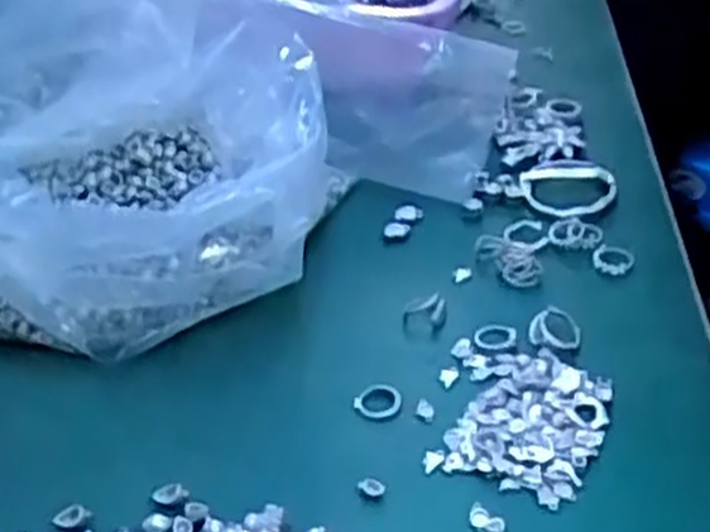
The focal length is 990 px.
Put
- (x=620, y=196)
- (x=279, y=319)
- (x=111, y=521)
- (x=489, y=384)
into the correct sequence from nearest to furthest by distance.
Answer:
(x=111, y=521) < (x=489, y=384) < (x=279, y=319) < (x=620, y=196)

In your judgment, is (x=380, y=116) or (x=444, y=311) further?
(x=380, y=116)

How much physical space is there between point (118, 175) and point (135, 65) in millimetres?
61

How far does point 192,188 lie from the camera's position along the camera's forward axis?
540mm

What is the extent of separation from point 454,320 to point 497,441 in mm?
87

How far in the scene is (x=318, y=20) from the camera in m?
0.567

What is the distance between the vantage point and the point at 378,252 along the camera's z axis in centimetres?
57.6

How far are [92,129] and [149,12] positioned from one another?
0.074 meters

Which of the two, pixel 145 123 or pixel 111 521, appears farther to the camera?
pixel 145 123

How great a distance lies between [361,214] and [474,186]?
73mm

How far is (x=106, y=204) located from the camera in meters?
0.529

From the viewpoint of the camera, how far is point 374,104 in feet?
2.104

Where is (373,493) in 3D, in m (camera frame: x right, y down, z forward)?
(0.008, 0.097, 0.419)

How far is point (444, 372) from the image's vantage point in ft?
1.582

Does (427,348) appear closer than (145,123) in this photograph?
Yes

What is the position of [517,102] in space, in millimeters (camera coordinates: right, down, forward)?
(114, -114, 685)

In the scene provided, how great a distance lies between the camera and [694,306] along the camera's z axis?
0.515 metres

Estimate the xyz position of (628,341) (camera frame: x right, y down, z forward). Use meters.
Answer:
(0.139, 0.038, 0.494)

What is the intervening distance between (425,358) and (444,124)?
0.673ft

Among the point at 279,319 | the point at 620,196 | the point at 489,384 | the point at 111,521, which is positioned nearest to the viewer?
the point at 111,521

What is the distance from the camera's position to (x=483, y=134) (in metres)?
0.651

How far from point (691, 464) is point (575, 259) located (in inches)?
6.04

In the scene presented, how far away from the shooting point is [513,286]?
0.541m
